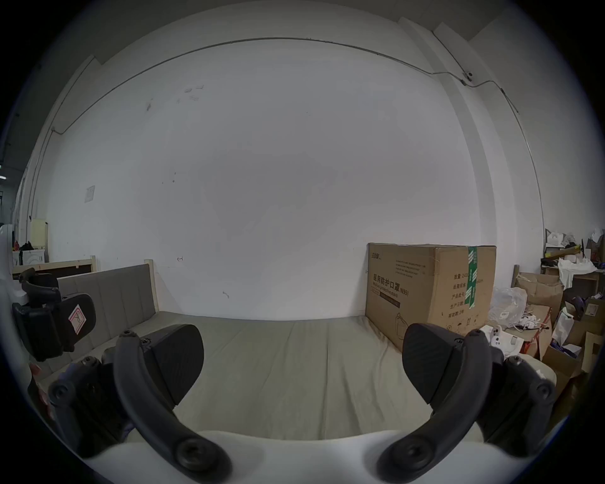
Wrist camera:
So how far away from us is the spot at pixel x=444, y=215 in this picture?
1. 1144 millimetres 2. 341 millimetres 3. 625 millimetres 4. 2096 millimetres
1
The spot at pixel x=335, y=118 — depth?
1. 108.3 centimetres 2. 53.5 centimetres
1
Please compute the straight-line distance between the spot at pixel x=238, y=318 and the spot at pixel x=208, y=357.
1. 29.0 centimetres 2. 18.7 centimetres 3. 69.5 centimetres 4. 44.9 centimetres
4
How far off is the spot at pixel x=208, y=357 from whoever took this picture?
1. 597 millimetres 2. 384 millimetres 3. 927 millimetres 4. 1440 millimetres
1
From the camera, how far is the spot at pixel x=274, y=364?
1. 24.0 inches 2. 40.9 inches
1
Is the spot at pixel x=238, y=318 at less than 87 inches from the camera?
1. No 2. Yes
2
